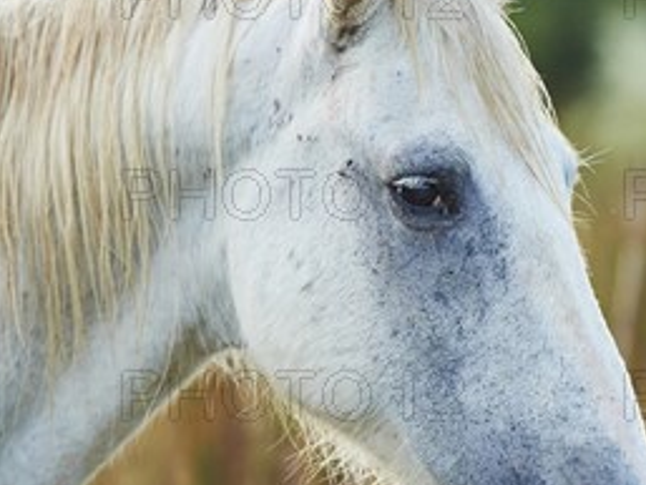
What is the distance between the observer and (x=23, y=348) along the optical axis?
8.49 feet

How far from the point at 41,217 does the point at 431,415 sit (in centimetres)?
70

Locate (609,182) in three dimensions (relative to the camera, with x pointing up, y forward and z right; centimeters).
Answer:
(40, 1085, 192)

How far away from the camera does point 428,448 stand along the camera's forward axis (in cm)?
245

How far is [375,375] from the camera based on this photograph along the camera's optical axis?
2.47 meters

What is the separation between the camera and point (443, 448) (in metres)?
2.43

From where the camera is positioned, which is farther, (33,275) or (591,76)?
(591,76)

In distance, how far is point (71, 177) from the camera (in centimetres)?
260

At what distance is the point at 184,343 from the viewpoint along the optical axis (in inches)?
104

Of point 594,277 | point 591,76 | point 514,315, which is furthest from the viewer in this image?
point 591,76

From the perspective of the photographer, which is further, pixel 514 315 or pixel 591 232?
pixel 591 232

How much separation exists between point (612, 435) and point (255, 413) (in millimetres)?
2640

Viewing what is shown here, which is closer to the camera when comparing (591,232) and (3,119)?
(3,119)

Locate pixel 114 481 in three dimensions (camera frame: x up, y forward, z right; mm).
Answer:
(-751, 5112, -656)

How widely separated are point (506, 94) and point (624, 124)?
41.4 feet

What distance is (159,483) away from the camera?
16.3 feet

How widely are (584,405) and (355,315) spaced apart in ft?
1.25

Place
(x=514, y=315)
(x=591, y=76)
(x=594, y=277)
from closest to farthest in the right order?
(x=514, y=315), (x=594, y=277), (x=591, y=76)

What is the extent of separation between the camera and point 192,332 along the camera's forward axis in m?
2.65

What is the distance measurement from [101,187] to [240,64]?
30 cm

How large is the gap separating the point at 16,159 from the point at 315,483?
2.55 meters

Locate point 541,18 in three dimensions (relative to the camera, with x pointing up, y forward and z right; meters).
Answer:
(2.28, 16.51, 2.23)

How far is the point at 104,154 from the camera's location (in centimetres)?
260
